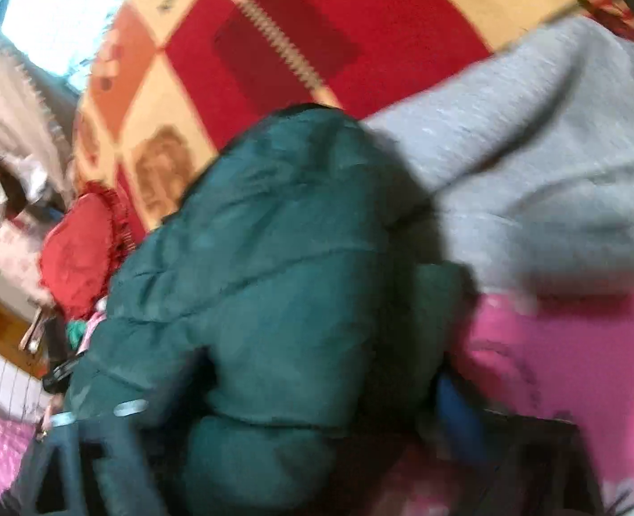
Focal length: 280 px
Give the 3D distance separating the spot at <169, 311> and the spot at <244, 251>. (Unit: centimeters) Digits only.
5.4

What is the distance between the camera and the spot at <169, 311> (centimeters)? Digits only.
11.6

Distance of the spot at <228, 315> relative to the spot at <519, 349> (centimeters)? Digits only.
11.6

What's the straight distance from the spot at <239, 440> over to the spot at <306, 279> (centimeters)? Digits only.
5.3

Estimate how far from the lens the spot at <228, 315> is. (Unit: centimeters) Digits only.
9.4

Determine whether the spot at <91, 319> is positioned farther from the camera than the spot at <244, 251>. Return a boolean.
True

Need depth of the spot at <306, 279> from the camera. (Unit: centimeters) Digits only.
8.4

